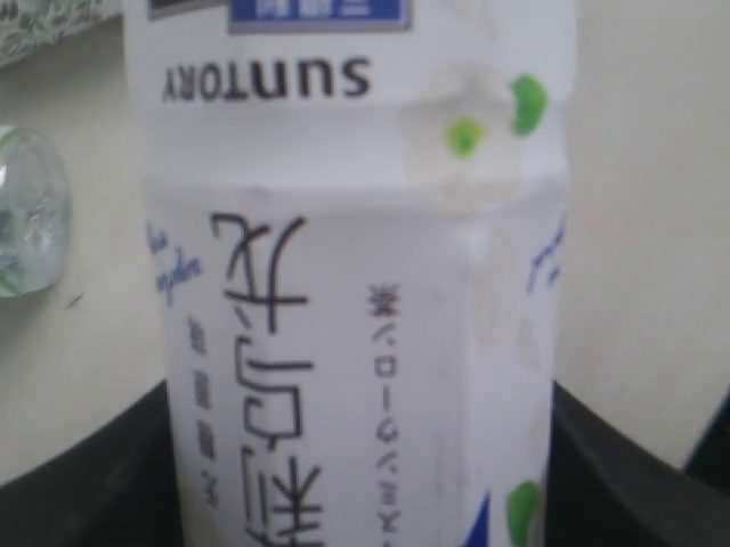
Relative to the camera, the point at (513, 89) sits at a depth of 7 centimeters.
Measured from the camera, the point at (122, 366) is 28 centimeters away.
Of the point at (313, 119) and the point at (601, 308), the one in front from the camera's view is the point at (313, 119).
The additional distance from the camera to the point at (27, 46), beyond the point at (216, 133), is 19 centimeters.
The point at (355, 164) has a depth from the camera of 6 centimeters.
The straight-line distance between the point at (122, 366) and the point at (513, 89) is 26 centimeters.
